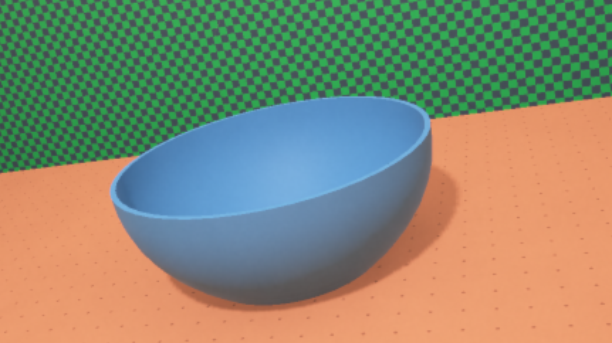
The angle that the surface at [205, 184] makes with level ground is 63 deg.
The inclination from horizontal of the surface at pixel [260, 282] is 58 deg.
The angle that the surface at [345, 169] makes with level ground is 55 deg.
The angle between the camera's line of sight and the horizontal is 20 deg.
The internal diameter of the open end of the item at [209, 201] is 12 centimetres.
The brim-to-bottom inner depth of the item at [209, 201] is 4 centimetres.
